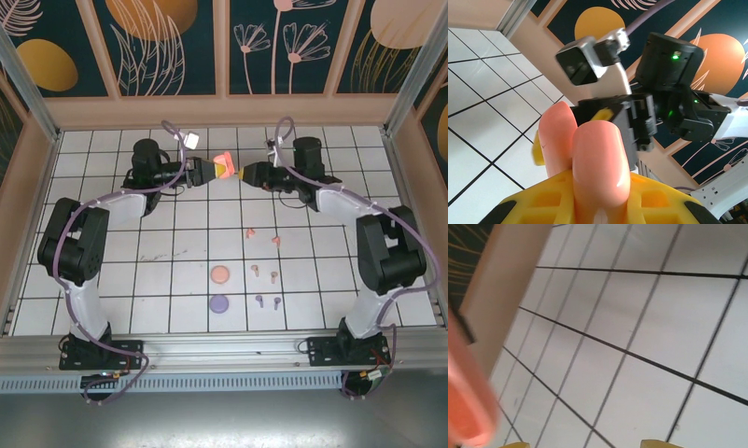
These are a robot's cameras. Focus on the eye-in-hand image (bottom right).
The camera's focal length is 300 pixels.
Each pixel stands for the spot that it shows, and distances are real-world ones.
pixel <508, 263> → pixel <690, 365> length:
565 mm
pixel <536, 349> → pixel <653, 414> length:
303 mm
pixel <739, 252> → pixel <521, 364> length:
421 mm
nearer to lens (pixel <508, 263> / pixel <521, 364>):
Pixel <521, 364>
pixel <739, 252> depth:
279 mm
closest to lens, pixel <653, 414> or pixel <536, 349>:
Pixel <653, 414>
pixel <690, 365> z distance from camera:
276 mm
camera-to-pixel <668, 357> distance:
299 mm
